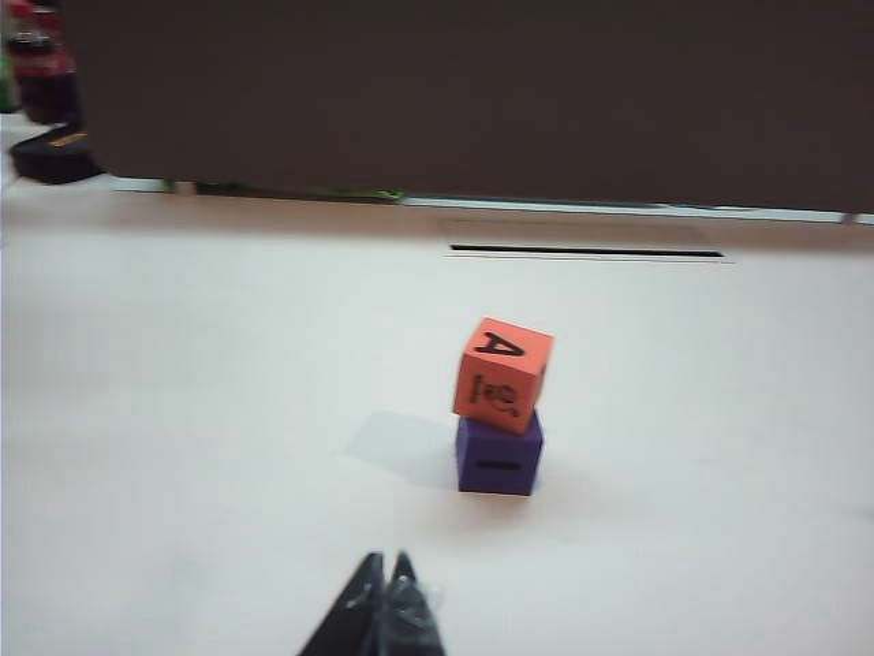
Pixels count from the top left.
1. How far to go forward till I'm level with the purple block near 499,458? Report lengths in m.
0.252 m
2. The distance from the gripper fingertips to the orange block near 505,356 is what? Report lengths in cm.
30.1 cm
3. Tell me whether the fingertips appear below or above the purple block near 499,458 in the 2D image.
below
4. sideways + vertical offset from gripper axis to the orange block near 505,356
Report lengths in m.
right 0.043 m and down 0.125 m
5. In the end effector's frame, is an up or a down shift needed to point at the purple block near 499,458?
down
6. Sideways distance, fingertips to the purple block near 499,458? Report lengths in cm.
right 4.0 cm
